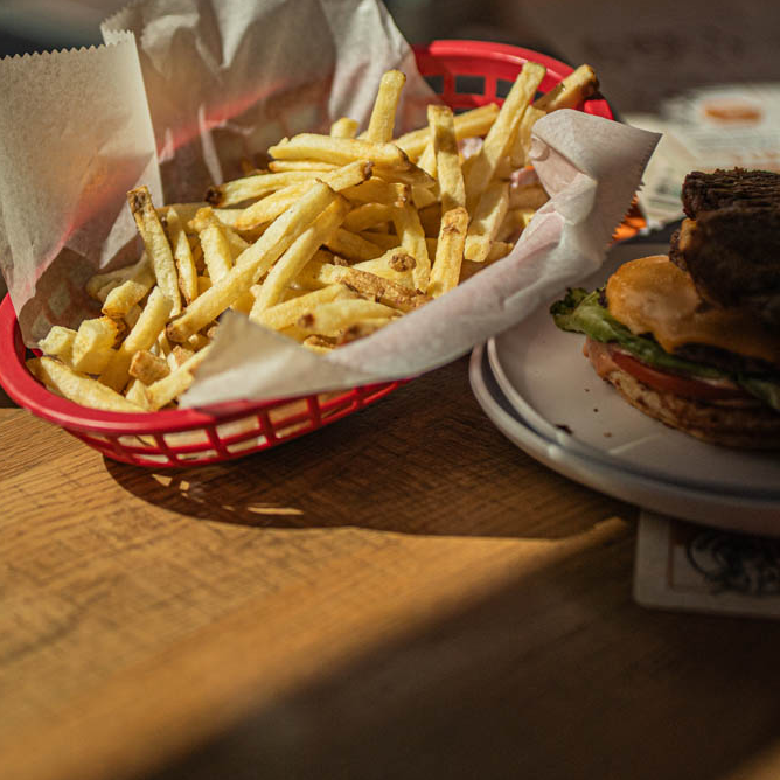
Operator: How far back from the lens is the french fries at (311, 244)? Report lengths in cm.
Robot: approximately 69 cm
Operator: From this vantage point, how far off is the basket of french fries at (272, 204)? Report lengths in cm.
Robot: approximately 71 cm
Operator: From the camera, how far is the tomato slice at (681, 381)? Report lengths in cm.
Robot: approximately 65 cm
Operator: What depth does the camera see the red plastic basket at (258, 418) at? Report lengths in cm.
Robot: approximately 64 cm
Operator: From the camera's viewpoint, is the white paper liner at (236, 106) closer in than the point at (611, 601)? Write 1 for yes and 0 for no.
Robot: 0
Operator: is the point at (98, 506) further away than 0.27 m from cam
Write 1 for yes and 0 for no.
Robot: 1
